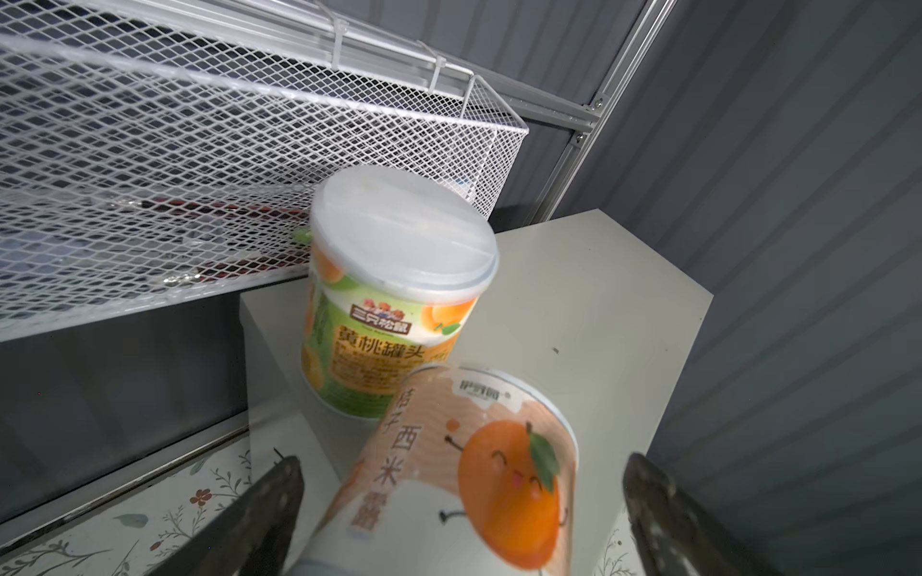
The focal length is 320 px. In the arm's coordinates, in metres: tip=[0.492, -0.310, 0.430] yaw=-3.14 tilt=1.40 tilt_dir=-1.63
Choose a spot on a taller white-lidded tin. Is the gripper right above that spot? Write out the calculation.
Taller white-lidded tin: at (399, 239)
Spot straight below the gripper: (458, 475)
Gap right in the image ≈ -0.034 m
Gap up in the image ≈ 0.057 m
Image right, in the arm's axes = (cos(yaw), sin(yaw)) = (cos(-3.14), sin(-3.14)) = (-1.000, -0.002)
Image up, in the arm's axes = (-sin(yaw), cos(yaw)) = (0.002, -1.000)
Move = gap right × image right + gap up × image up = -0.034 × (-1.000, -0.002) + 0.057 × (0.002, -1.000) = (0.034, -0.057) m
Goal = tip + move = (0.492, -0.310) + (0.034, -0.057) = (0.526, -0.367) m
Distance to move = √(0.034² + (-0.057)²) = 0.066 m
Lined up (within 0.02 m)? 0.066 ≥ 0.02, so no
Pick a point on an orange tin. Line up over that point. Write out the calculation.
Orange tin: at (508, 478)
Spot straight below the gripper: (458, 475)
Gap right in the image ≈ 0.007 m
Gap up in the image ≈ -0.006 m
Image right, in the arm's axes = (cos(yaw), sin(yaw)) = (cos(-3.14), sin(-3.14)) = (-1.000, -0.002)
Image up, in the arm's axes = (-sin(yaw), cos(yaw)) = (0.002, -1.000)
Move = gap right × image right + gap up × image up = 0.007 × (-1.000, -0.002) + (-0.006) × (0.002, -1.000) = (-0.007, 0.006) m
Goal = tip + move = (0.492, -0.310) + (-0.007, 0.006) = (0.485, -0.304) m
Distance to move = √((-0.007)² + 0.006²) = 0.009 m
Lined up before moving (within 0.02 m)? 0.009 < 0.02, so yes
